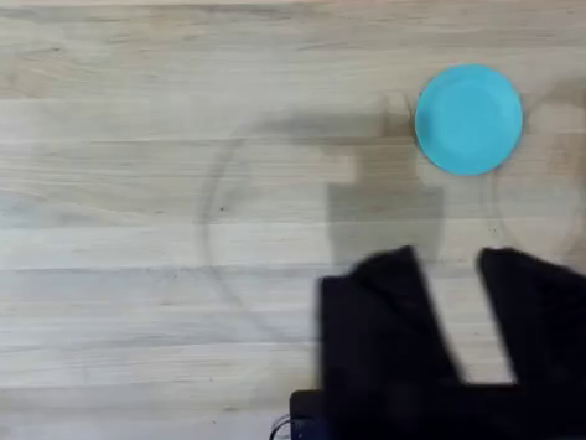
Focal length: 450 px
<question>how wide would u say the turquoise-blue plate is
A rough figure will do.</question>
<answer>Around 5 inches</answer>
